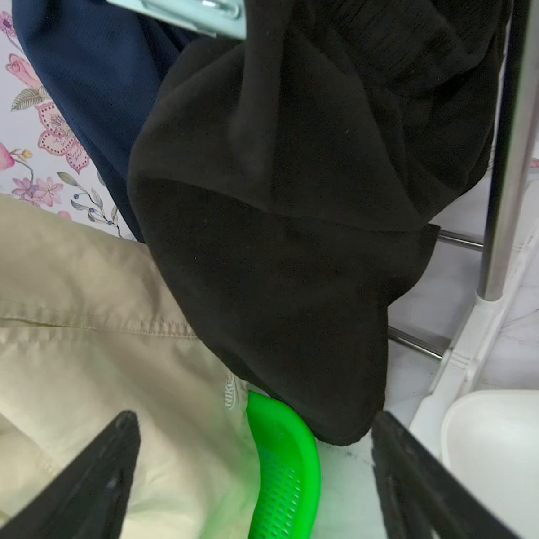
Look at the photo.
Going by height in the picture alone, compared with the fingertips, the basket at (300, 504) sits lower.
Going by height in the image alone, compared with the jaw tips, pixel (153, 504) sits lower.
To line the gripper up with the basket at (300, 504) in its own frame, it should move 4 centimetres right and 21 centimetres down.
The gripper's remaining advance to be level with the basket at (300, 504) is 9 centimetres.
